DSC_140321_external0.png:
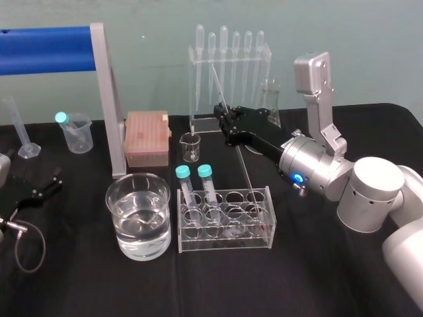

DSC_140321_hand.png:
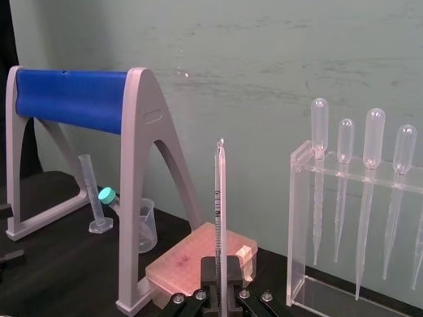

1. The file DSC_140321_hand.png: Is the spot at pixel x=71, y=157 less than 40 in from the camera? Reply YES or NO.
YES
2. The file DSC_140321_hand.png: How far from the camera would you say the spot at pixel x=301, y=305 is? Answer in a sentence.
It's about 14.6 in away.
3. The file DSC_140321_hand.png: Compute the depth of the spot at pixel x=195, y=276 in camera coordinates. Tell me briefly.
Roughly 14.0 in from the viewpoint.
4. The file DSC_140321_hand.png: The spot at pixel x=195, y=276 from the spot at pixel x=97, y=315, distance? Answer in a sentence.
That's roughly 5.4 in.
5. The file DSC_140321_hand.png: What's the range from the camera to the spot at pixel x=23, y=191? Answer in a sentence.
The depth is 27.4 in.
